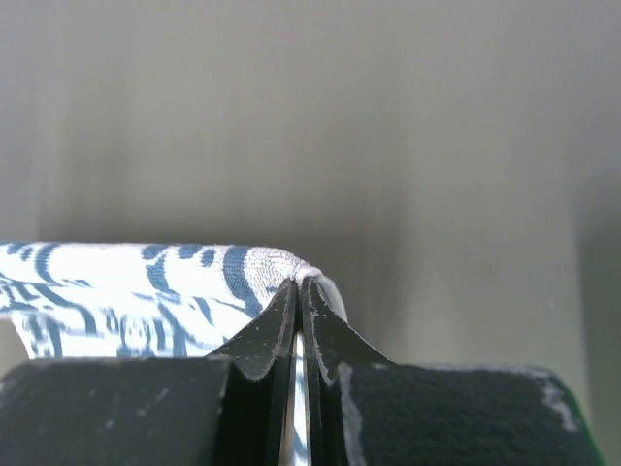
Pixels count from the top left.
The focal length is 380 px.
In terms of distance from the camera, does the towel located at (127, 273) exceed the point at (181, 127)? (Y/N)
N.
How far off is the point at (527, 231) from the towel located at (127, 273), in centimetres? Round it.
Approx. 21 centimetres.
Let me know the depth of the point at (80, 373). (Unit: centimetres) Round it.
Approx. 3 centimetres.
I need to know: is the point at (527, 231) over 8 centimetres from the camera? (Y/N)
Y.
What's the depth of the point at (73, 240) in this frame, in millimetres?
Approx. 296 millimetres.
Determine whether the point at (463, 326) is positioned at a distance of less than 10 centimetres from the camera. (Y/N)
N.
